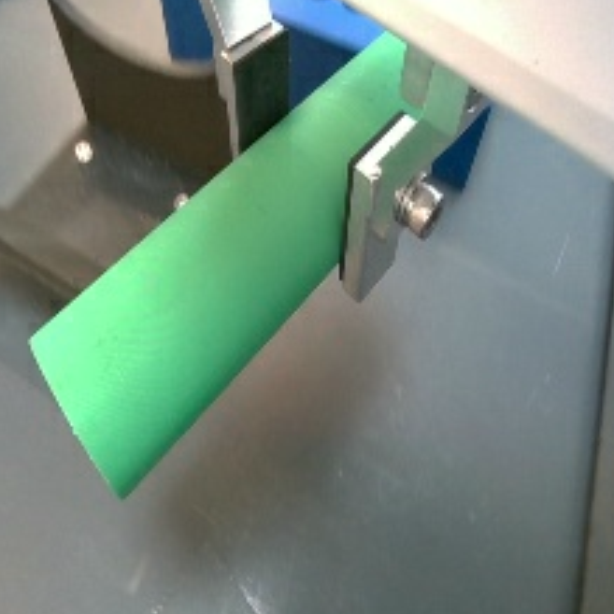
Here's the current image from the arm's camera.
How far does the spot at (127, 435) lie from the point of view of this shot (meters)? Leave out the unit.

0.099

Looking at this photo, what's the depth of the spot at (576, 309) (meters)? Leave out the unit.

0.244

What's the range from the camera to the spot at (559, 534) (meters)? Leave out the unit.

0.193

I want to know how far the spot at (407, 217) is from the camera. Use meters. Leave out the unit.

0.109

